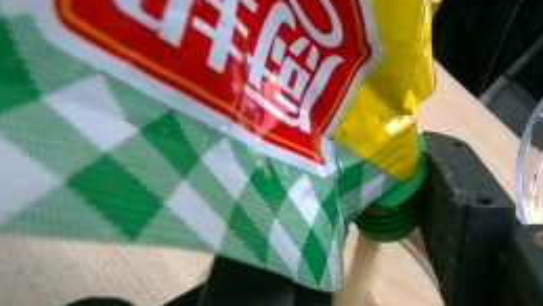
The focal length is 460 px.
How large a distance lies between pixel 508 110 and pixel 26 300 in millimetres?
1793

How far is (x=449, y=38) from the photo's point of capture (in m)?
1.933

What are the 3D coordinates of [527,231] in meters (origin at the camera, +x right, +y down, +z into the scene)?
(0.043, 0.013, 0.071)

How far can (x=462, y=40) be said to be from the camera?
6.260 ft

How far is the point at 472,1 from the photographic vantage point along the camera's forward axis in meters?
1.820

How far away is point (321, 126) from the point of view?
0.072 m

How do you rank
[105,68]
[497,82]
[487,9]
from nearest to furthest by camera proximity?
[105,68], [497,82], [487,9]

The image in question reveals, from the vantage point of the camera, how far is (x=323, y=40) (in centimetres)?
6.6

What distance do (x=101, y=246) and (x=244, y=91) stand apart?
155mm

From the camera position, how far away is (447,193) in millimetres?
80

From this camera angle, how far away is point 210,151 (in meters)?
0.053

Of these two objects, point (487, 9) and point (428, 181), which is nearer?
point (428, 181)

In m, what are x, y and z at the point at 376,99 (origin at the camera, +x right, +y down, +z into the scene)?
(0.019, -0.009, 0.078)

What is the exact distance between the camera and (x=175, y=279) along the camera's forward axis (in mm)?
194

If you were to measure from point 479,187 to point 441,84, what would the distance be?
1.447 ft

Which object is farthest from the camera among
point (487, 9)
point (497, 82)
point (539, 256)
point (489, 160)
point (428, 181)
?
point (487, 9)

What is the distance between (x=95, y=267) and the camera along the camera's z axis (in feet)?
0.602

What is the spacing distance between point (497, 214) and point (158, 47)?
59mm

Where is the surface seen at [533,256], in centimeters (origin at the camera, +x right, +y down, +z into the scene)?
(3.9, 1.6, 6.4)

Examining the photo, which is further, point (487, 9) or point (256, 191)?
point (487, 9)

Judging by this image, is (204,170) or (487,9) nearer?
(204,170)

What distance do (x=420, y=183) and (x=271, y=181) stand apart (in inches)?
1.69

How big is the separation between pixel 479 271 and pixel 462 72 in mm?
2088
